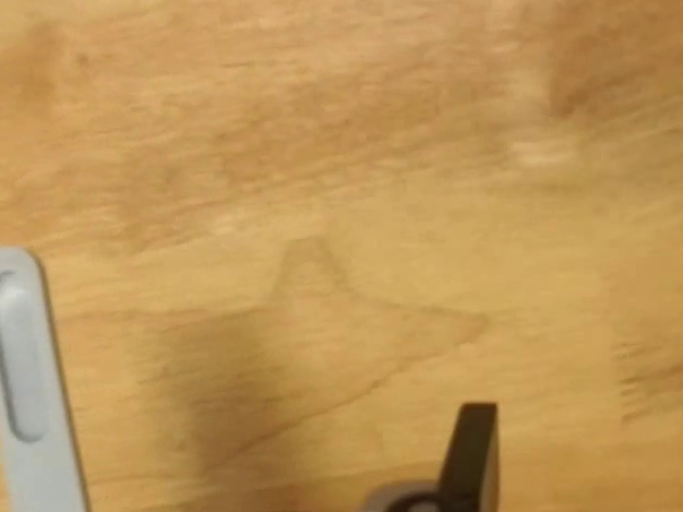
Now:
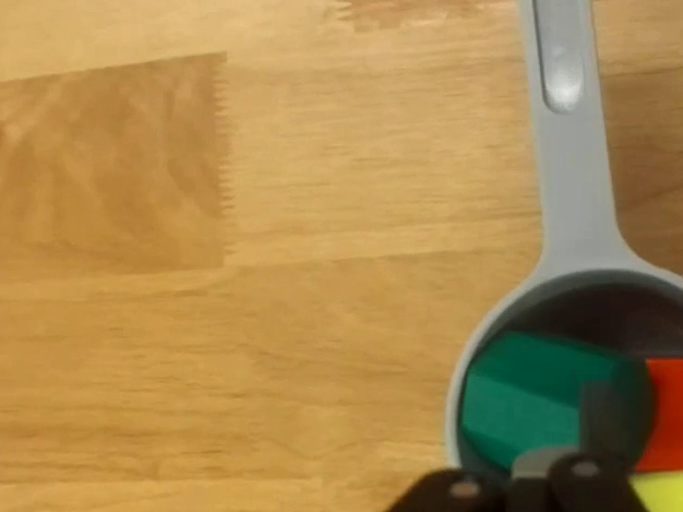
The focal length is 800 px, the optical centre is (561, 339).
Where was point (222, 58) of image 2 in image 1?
out of view
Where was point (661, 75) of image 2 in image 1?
[235, 321]
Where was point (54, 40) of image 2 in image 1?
out of view
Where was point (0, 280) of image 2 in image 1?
out of view
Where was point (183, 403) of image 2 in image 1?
out of view
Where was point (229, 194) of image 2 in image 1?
out of view
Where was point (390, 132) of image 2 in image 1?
out of view
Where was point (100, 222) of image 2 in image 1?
out of view
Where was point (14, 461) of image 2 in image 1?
out of view
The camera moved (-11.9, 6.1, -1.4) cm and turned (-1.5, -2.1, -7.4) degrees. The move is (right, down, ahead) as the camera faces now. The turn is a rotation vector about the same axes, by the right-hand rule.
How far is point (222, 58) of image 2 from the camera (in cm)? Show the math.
Match in image 1: out of view, so can't triangulate
Depth by eye ≈ 28.7 cm
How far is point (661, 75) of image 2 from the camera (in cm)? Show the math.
Match in image 1: (235, 321)
Lens distortion: small
With the camera's turn undone = (235, 321) rotated by (1.5, 2.1, 7.4) degrees = (274, 261)
Parallax in x = 274 - 661 = -387 px
Pixels from centre = 274 - 561 = -287 px
Depth = (focal length · move right - pixels from centre · move ahead) / parallax = (800 · (-11.9) - (-287) · (-1.4)) / (-387) = (-9520 - 401.8) / (-387) = -9921.8 / (-387) = 25.6 cm
